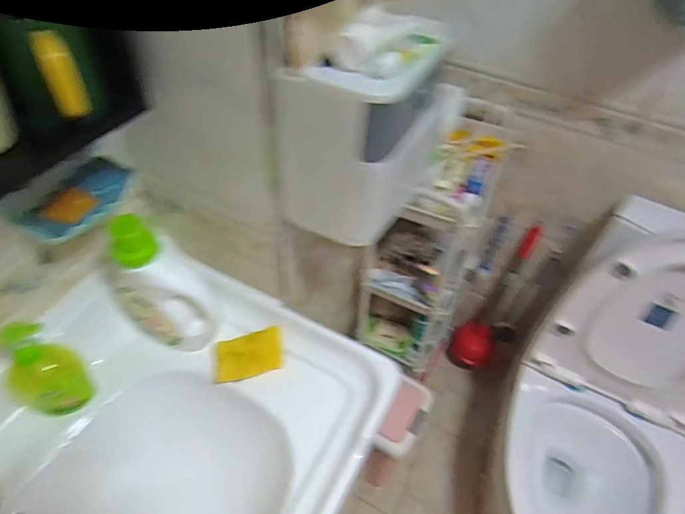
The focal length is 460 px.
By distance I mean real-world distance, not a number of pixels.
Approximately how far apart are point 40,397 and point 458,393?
1.209 metres

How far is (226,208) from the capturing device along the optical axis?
63.2 cm

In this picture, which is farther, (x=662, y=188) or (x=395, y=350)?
(x=395, y=350)

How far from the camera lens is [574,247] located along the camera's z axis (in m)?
1.132

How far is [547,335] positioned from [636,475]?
0.384 meters

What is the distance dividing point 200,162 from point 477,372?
1184mm

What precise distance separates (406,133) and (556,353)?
2.653 feet

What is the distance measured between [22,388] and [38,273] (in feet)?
0.501

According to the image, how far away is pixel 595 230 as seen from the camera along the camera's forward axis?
107.0 cm

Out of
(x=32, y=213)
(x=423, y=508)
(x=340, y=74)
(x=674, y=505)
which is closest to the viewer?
(x=340, y=74)

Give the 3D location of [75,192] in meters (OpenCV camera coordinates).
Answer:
(-0.356, -0.086, 0.607)

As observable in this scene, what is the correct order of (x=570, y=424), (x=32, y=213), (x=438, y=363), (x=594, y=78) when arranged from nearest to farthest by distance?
(x=32, y=213)
(x=594, y=78)
(x=570, y=424)
(x=438, y=363)

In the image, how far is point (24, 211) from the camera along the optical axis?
1.821 feet

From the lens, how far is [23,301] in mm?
621

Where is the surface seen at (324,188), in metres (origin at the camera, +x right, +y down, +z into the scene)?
(-0.021, -0.083, 0.551)

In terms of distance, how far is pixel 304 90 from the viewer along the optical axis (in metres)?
0.455

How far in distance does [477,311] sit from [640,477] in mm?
569

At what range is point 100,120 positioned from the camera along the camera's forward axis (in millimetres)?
490

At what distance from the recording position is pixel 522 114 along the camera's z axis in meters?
0.961

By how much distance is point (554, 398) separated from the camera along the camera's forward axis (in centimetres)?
114.6

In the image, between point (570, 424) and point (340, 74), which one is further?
point (570, 424)

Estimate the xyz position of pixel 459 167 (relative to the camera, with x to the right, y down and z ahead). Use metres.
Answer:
(0.235, -0.179, 0.911)

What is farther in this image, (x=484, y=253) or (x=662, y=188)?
(x=484, y=253)
